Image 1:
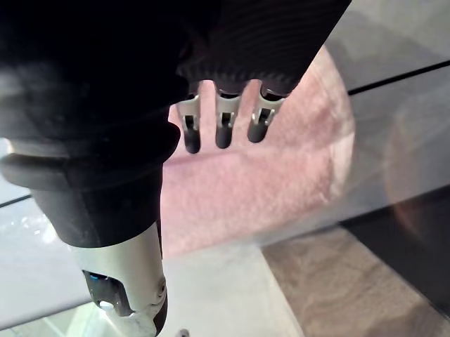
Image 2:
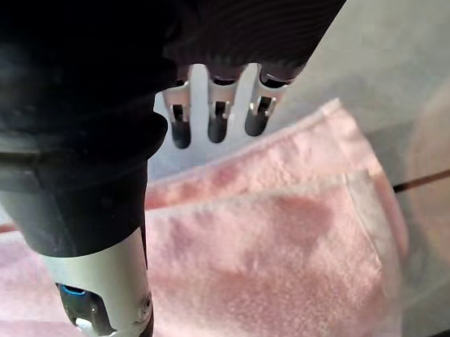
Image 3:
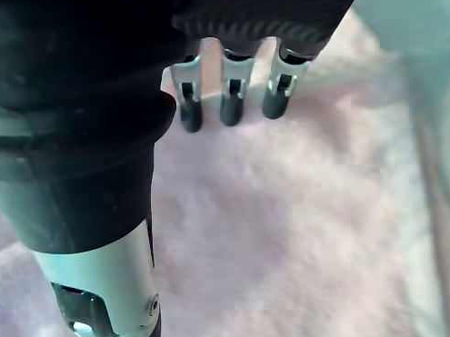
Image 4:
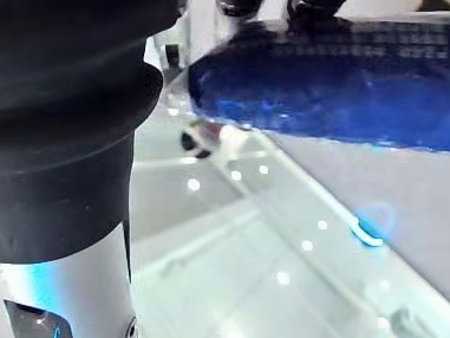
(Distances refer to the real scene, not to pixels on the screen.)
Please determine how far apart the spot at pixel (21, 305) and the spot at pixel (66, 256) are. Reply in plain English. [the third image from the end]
About 0.249 metres, straight-line.

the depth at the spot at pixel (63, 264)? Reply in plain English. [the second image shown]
Estimated at 0.063 metres.

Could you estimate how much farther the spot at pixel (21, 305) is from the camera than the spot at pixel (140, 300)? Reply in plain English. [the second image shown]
Looks like 0.139 metres.

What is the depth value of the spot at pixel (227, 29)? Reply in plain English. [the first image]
The depth is 0.060 metres.

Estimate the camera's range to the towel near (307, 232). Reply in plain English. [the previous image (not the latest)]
About 0.217 metres.

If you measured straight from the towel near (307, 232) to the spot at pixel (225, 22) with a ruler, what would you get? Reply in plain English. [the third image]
The distance is about 0.183 metres.

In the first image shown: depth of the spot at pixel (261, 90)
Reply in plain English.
Maybe 0.121 metres.

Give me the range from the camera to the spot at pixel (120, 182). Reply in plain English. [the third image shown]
Roughly 0.061 metres from the viewpoint.

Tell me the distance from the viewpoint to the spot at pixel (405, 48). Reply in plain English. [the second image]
About 0.264 metres.

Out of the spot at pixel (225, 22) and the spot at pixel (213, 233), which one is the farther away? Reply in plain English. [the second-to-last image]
The spot at pixel (213, 233) sits farther back.

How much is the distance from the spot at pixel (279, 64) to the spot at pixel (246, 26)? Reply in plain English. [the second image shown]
That's roughly 0.027 metres.

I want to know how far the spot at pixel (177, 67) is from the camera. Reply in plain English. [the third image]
The spot at pixel (177, 67) sits about 0.152 metres away.

